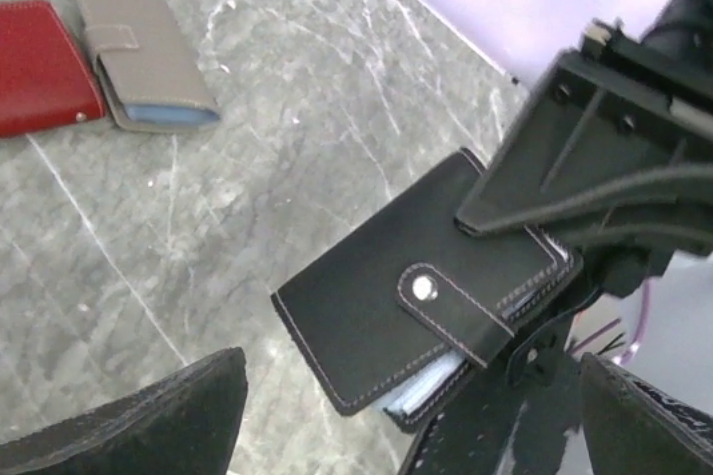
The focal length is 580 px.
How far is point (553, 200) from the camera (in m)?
0.227
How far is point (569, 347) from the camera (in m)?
0.532
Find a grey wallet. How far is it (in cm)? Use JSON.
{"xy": [142, 55], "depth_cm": 38.4}
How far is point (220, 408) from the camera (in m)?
0.132
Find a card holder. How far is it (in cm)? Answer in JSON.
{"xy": [409, 304], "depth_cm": 21.7}
